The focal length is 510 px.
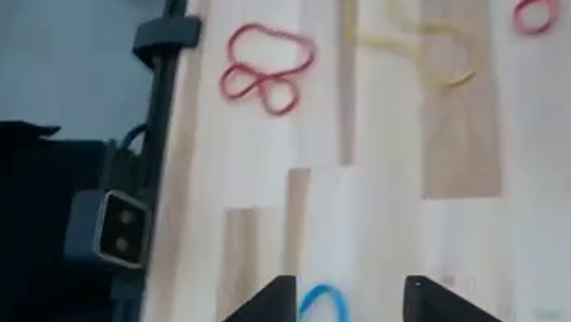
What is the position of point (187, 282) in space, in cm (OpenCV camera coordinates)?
(-6.5, 8.1, 33.4)

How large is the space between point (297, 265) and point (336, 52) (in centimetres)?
15.3

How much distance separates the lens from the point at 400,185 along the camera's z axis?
309mm

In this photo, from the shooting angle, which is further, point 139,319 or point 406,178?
point 139,319

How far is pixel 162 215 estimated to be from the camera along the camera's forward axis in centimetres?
36.1

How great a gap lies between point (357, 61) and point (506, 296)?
0.595 feet

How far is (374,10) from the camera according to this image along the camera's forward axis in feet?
1.199

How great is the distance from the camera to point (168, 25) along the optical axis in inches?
16.39

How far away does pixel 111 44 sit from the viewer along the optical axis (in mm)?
1700

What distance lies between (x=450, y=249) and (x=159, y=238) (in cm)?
19.6

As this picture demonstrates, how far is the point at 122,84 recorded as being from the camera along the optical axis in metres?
1.617

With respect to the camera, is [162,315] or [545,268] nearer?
[545,268]

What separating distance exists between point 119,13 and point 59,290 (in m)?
1.546

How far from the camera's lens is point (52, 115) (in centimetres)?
167.7

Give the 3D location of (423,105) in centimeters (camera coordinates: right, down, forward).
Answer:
(8.9, -3.5, 32.4)

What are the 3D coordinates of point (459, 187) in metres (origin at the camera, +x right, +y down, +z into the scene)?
(0.104, 0.016, 0.296)

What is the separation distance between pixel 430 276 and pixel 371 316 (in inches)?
1.62

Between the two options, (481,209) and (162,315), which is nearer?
(481,209)

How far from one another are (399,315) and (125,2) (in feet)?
5.596

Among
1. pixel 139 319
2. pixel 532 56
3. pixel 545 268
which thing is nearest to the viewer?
pixel 545 268

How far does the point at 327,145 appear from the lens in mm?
337

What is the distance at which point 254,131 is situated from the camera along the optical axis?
0.361m

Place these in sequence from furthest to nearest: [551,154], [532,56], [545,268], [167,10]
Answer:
[167,10]
[532,56]
[551,154]
[545,268]
